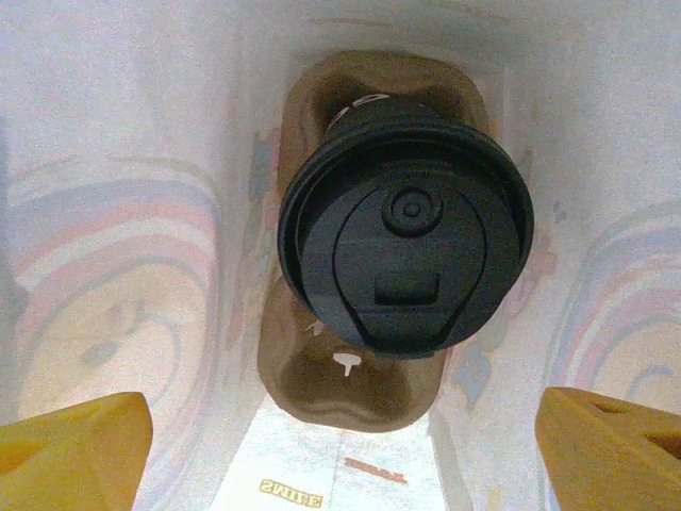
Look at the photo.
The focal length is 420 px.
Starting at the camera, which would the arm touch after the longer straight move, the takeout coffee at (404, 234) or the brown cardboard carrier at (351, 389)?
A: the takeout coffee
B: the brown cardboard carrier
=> B
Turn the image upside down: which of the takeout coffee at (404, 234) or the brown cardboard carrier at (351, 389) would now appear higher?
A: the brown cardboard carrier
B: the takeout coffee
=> A
